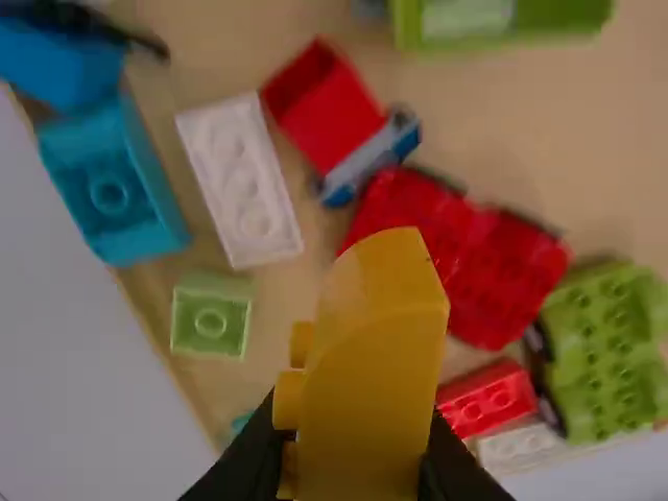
Do you know how far the fingertips are from the curved yellow plastic block @ (x=365, y=406), in m? Format: JSON
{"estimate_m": 0.034}
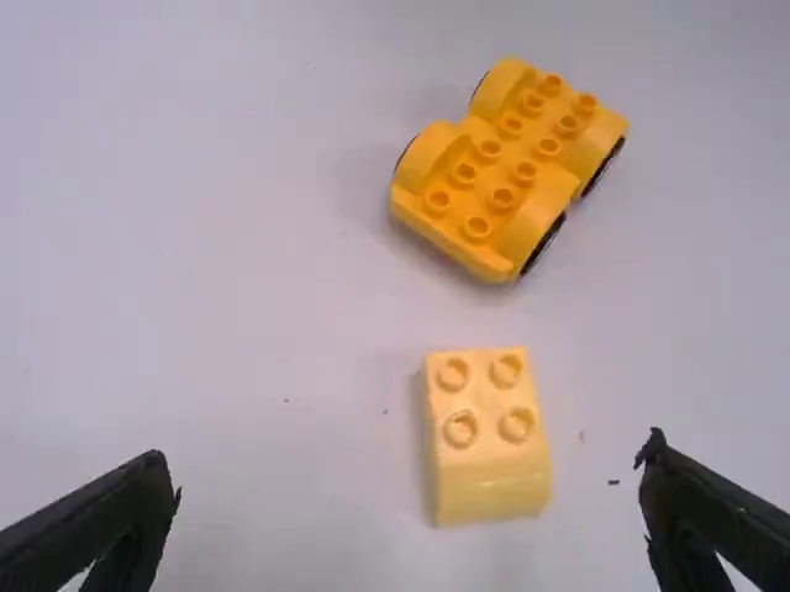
Do you know how far the fingertips are from the block @ (x=489, y=465), in m? Format: JSON
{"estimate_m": 0.045}
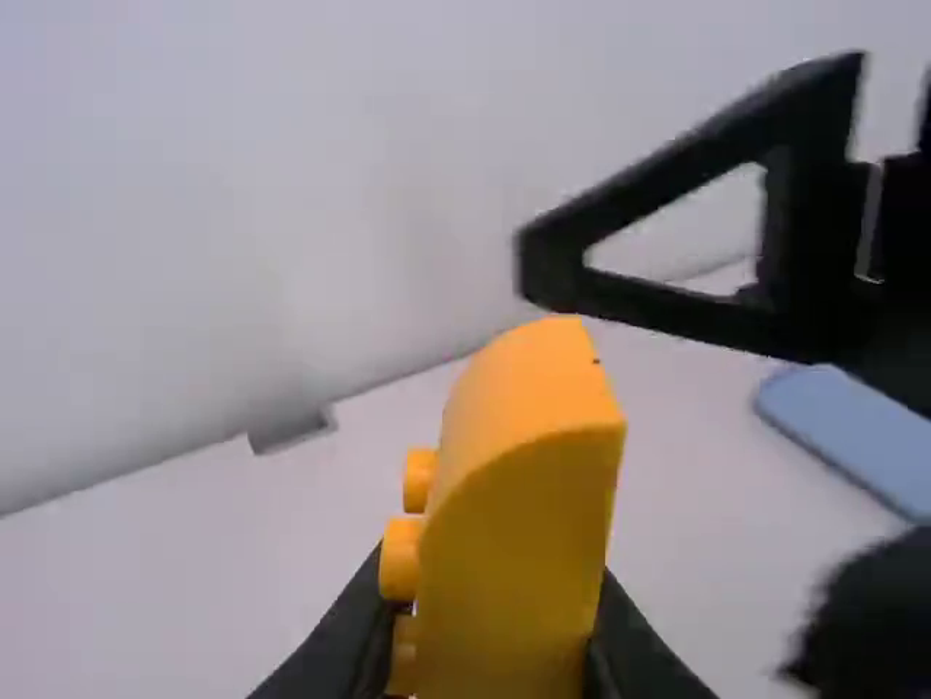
Do you know how far the fingertips are from the rounded yellow block @ (x=399, y=564), in m? Format: JSON
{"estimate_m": 0.034}
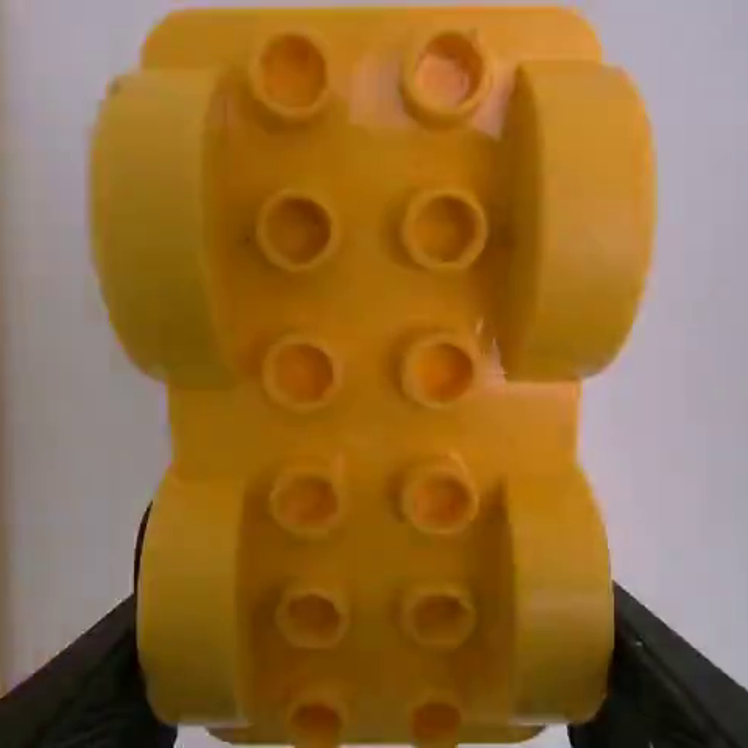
Do you know how far the fingertips are from the yellow block @ (x=370, y=303), in m? Format: JSON
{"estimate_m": 0.050}
